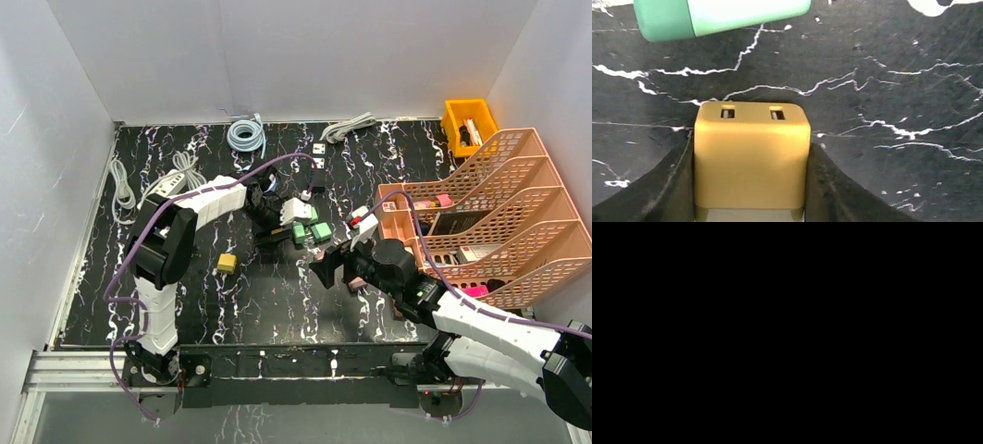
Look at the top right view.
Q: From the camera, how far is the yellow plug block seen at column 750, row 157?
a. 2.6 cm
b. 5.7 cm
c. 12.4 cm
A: c. 12.4 cm
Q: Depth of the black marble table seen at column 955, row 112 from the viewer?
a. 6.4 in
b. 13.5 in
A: a. 6.4 in
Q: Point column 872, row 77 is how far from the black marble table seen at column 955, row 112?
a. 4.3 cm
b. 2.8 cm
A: a. 4.3 cm
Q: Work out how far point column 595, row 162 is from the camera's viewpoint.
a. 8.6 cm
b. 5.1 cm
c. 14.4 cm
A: c. 14.4 cm
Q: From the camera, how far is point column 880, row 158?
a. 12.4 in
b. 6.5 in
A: b. 6.5 in
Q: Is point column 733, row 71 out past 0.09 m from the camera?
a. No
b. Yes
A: b. Yes
